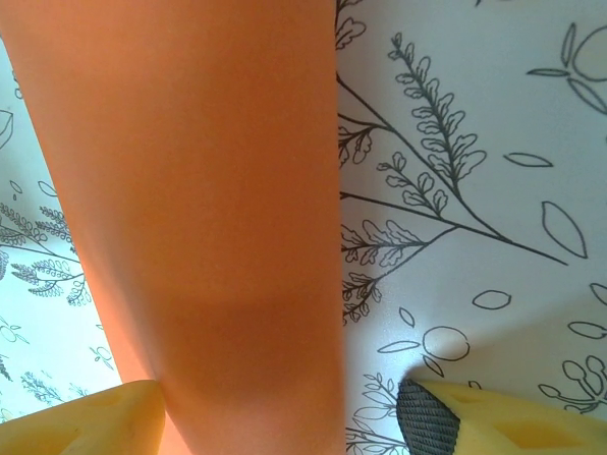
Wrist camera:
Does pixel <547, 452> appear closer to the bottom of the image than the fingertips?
yes
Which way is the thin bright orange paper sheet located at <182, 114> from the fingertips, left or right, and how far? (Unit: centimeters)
1.9 cm to the left
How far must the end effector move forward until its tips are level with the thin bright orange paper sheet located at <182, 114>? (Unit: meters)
0.005 m
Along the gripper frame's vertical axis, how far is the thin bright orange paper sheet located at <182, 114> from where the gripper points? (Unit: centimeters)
6.3 cm up
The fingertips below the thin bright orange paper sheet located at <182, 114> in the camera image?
yes
